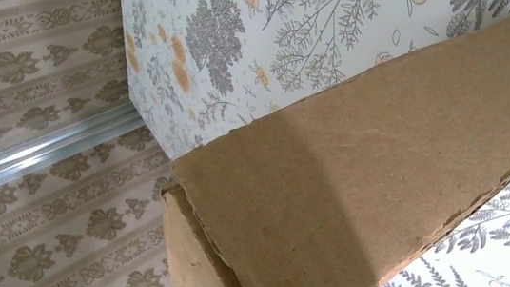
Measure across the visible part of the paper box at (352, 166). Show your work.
Physical size ≈ 5.1 cm
Endpoints: (299, 102), (422, 251)
Size in the image = sqrt((422 - 299)^2 + (251 - 102)^2) = 193 px
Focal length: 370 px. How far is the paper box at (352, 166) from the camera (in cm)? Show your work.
Distance = focal length * physical size / size in the image = 370 * 5.1 / 193 = 9.8 cm
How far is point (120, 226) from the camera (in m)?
0.72
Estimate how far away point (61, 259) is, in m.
0.67
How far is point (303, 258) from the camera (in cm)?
8.7
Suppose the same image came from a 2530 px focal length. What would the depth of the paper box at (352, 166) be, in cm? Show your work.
Distance = focal length * physical size / size in the image = 2530 * 5.1 / 193 = 66.9 cm
